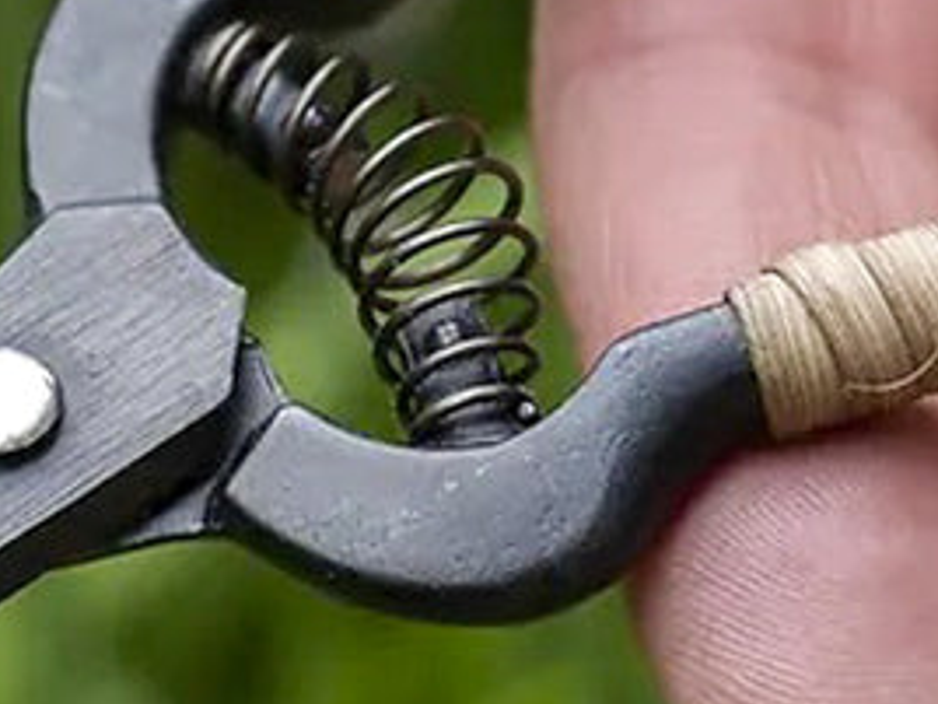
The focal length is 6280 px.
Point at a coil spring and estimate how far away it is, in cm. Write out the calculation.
Position in the image: (390, 218)
Edges: (236, 19), (533, 418)
Size in the image = √((533 - 236)² + (418 - 19)²) = 497 px
Actual size ≈ 2.2 cm
Distance = focal length · actual size / size in the image = 6280 · 2.2 / 497 = 27.8 cm
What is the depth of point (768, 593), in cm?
26.8
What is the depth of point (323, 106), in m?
0.28
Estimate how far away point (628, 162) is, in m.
0.29
